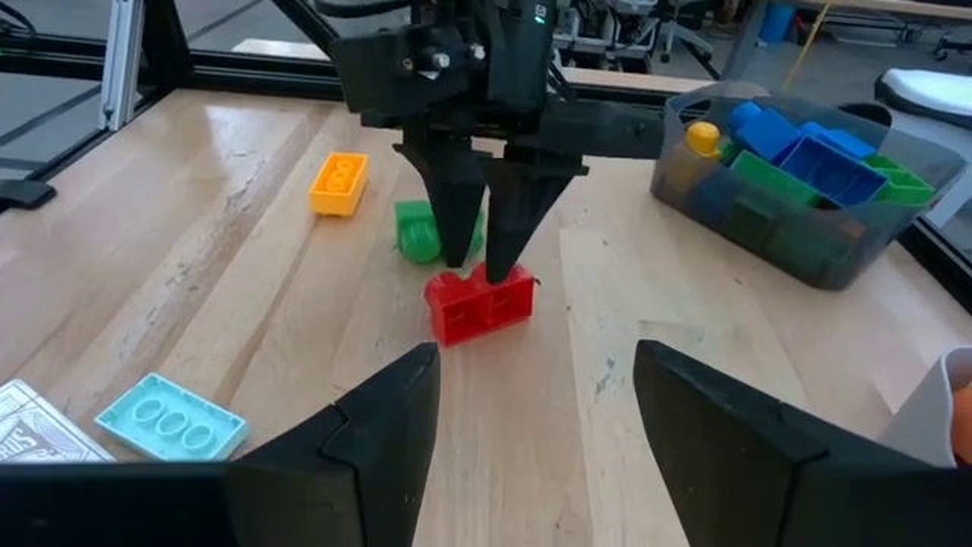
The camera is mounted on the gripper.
If an outpainting tool extended the scene outward past the green block located at <751, 166>, away from the blue block located at <163, 420>, which border would grow, left or right? Answer: right
From the camera's view, which side of the blue block located at <163, 420>, right or left, is farther from the gripper? Answer: left
If the orange block located at <342, 177> and the green block located at <751, 166> were packed in a box in reverse order from how the photo shows them, which side would the orange block located at <342, 177> be on, right or left? Answer: right
If someone slid the orange block located at <342, 177> farther out on the gripper's same side, would it move left or right as seen by the camera? Answer: left
